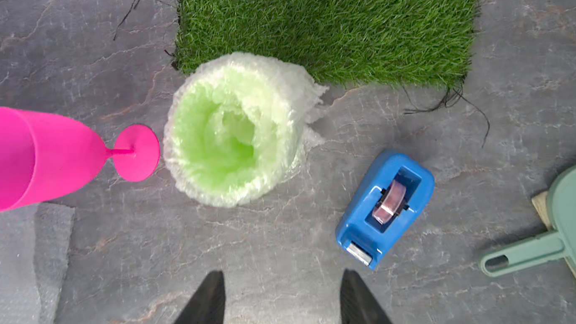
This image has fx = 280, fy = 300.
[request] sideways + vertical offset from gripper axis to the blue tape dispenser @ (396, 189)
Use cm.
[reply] To line the gripper up with the blue tape dispenser @ (396, 189) in its own frame, it should move 11.2 cm to the right and 8.5 cm down.
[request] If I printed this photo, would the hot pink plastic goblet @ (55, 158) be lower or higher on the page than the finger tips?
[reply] The hot pink plastic goblet @ (55, 158) is higher in the photo.
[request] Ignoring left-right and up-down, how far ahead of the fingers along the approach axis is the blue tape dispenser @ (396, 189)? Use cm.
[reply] In the pointing direction, the distance still to close between the jaws and the blue tape dispenser @ (396, 189) is 16.1 cm.
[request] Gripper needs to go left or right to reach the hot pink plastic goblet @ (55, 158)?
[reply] To bring the tool in line with the hot pink plastic goblet @ (55, 158), nudge it left.
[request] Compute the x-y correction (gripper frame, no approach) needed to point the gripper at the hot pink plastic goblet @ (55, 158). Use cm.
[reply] To center the hot pink plastic goblet @ (55, 158) on the tool axis, the gripper moves 20.0 cm to the left and 4.4 cm down.
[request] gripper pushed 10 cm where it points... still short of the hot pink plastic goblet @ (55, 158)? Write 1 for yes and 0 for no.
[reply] 1
